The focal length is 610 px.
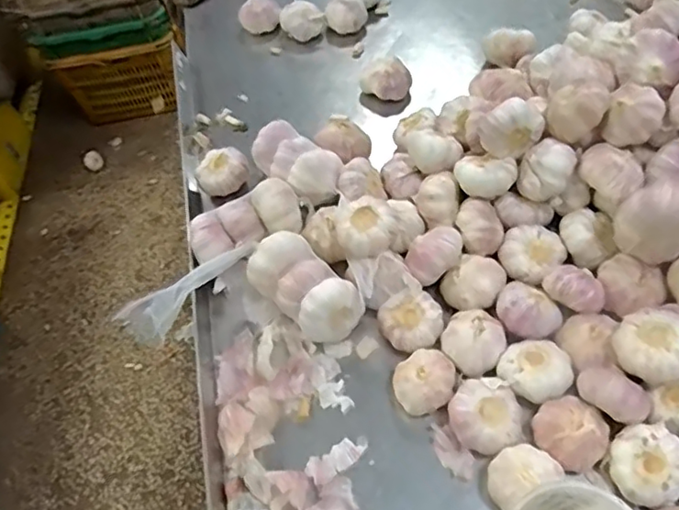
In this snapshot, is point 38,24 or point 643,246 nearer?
point 643,246

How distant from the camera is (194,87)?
83.4 centimetres

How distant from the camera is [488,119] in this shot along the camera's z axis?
22.78 inches

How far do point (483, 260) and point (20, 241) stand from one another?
1650 millimetres

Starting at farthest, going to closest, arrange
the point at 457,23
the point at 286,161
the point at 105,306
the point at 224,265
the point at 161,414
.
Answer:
1. the point at 105,306
2. the point at 161,414
3. the point at 457,23
4. the point at 286,161
5. the point at 224,265

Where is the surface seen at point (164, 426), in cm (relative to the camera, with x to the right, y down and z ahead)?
(-42.2, 41.3, 146.4)

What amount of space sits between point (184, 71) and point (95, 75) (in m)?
1.22

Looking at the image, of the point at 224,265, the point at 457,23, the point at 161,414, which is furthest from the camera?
the point at 161,414

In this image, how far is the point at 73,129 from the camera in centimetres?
210.8

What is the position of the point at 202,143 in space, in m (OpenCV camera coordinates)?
(-0.175, -0.143, 0.775)

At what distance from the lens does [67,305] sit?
168.4cm

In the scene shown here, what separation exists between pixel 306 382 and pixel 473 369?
15.3cm

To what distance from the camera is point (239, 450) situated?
0.51 metres

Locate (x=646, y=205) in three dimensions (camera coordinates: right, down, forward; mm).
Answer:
(249, -40, 488)

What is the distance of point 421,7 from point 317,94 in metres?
0.22

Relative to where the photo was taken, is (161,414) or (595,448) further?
(161,414)

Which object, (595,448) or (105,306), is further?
(105,306)

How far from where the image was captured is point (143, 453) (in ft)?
4.70

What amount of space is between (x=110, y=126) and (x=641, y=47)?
1.88m

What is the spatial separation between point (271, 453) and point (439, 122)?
38.3 cm

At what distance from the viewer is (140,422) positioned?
148.8 cm

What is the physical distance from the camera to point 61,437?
1488 mm

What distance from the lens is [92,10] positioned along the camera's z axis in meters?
1.69
